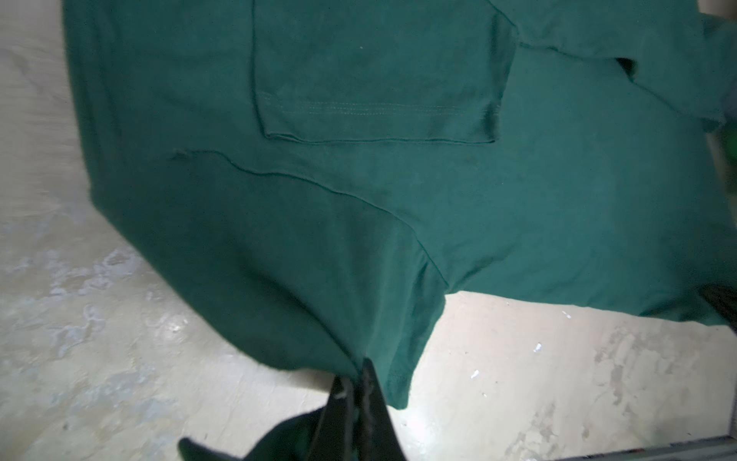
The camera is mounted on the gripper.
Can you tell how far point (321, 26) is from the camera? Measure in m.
About 0.168 m
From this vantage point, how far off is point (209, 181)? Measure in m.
About 0.153 m
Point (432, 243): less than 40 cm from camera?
Yes
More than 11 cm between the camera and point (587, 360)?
Yes
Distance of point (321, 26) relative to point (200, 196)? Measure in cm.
About 12.7 cm
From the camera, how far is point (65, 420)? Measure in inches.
About 5.3 in
